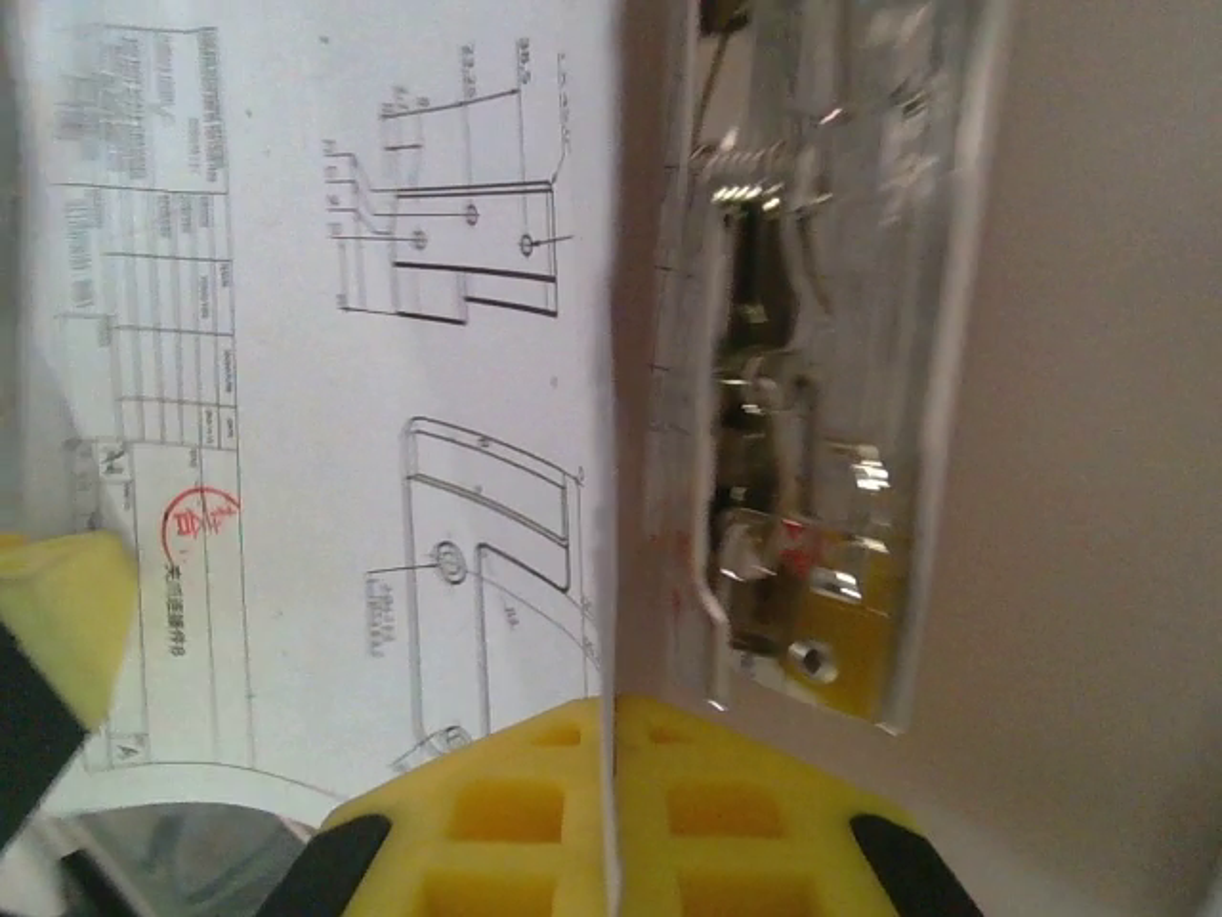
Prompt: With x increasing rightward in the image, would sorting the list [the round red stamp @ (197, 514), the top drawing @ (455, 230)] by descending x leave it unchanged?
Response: no

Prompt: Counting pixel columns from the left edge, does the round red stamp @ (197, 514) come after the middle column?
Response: no

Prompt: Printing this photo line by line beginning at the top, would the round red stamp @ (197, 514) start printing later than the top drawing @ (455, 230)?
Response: yes

